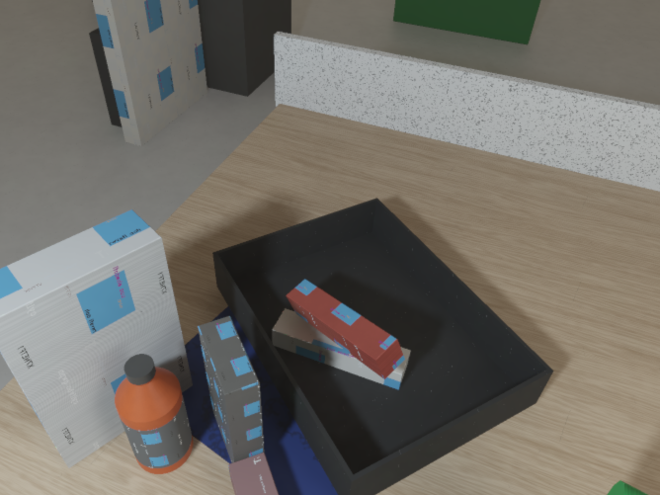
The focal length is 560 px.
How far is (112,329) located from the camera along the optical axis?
58.6cm

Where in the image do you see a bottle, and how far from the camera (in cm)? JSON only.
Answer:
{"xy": [153, 416], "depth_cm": 58.0}

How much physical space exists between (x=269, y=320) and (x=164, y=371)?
0.248 meters

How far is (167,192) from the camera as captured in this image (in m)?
2.074

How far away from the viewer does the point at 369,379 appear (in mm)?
770

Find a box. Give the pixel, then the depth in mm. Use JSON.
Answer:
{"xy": [347, 328], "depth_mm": 698}

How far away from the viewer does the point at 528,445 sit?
2.343 ft

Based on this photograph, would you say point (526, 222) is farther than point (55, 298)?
Yes

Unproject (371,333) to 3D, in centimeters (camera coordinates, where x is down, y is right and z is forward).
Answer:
(10.5, 5.1, 68.0)

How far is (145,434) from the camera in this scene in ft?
1.948

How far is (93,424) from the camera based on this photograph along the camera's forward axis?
25.39 inches

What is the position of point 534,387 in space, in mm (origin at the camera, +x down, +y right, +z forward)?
(177, 258, 711)

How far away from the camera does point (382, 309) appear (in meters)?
0.866

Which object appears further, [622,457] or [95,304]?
[622,457]

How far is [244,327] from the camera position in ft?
2.648

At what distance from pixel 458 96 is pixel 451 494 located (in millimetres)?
799

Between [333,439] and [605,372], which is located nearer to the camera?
[333,439]

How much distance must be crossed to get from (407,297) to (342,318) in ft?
0.673

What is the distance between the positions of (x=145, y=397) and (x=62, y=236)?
58.71 inches
